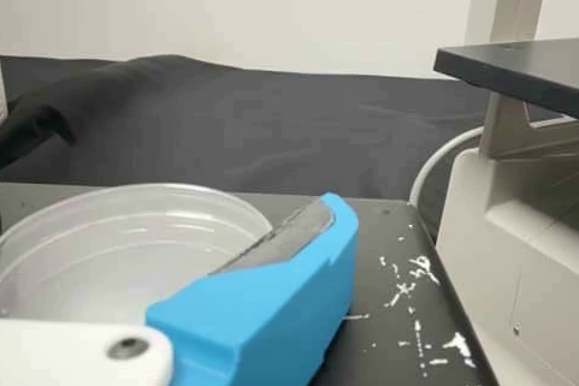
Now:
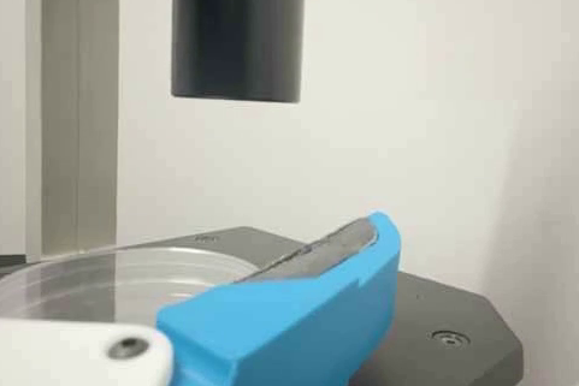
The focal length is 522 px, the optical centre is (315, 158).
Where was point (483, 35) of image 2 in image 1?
out of view
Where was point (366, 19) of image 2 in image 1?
out of view
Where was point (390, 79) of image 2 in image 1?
out of view
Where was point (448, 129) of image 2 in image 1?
out of view
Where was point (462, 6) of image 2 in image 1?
out of view
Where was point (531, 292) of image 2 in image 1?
out of view
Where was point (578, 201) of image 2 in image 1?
out of view
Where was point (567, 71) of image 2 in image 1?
out of view
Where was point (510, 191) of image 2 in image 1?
out of view
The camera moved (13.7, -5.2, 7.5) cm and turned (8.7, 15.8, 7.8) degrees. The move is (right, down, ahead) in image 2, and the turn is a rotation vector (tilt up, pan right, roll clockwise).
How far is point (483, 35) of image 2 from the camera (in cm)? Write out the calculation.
Match in image 1: out of view, so can't triangulate
Depth ~ 43.0 cm
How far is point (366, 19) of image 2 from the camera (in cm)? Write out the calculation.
Match in image 1: out of view, so can't triangulate
Depth ~ 47.7 cm
